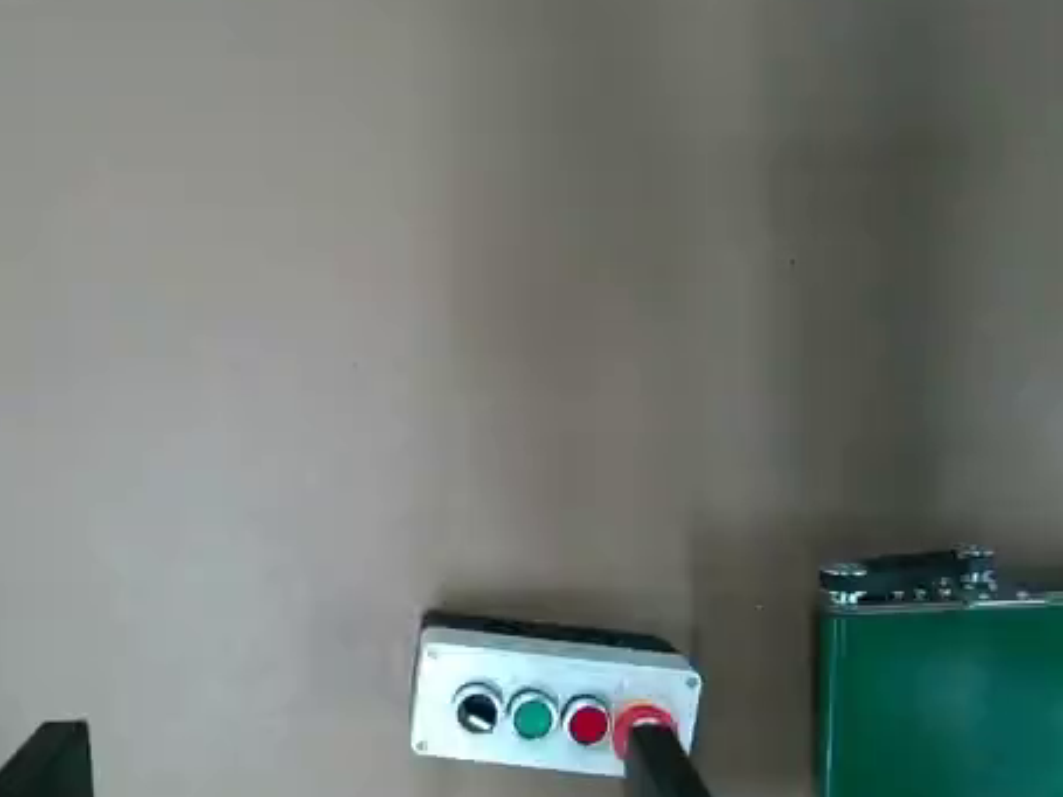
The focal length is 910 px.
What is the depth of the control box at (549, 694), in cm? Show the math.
True size ≈ 17.3 cm
Edge pixels: (415, 679), (698, 712)
Apparent size = √((698 − 415)² + (712 − 679)²) = 285 px
Depth = focal length × true size ÷ apparent size = 910 × 17.3 ÷ 285 = 55.2 cm
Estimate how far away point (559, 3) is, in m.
0.567
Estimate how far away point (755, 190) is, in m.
0.582
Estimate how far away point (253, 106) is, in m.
0.570
